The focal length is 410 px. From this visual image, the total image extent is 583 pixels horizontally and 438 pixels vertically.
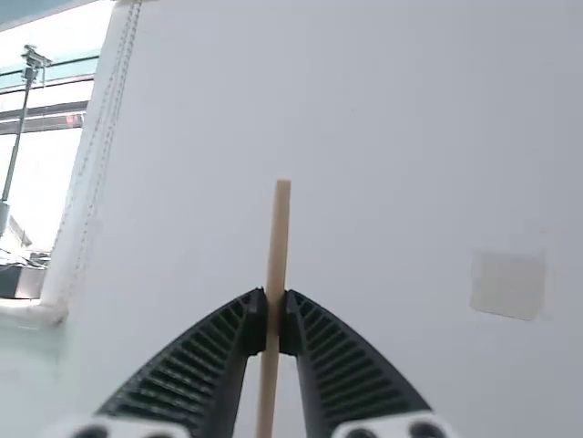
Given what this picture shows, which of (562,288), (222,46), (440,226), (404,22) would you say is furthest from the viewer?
(222,46)

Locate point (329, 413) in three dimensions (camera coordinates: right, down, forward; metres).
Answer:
(0.006, 0.039, 0.083)

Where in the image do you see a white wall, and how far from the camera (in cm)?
[411, 138], 44.2 cm

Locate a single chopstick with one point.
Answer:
[276,246]

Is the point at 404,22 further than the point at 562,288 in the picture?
Yes

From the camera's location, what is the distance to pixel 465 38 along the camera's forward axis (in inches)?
17.36

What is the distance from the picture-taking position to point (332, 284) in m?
0.452

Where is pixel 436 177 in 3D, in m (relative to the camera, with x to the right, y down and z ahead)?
(0.140, -0.044, 0.423)

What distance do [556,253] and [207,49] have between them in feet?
1.646

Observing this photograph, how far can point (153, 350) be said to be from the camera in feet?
1.712

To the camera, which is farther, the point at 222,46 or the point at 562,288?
the point at 222,46

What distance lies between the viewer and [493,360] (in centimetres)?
37.8

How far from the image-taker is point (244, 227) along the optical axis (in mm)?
508

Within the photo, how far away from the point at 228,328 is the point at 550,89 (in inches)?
16.12

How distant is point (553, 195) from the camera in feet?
1.225

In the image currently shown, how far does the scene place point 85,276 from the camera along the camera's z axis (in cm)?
58.9

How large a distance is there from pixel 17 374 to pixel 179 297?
11.76 inches

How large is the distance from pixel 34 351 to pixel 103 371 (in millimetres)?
135

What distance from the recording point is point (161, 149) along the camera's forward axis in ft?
1.903
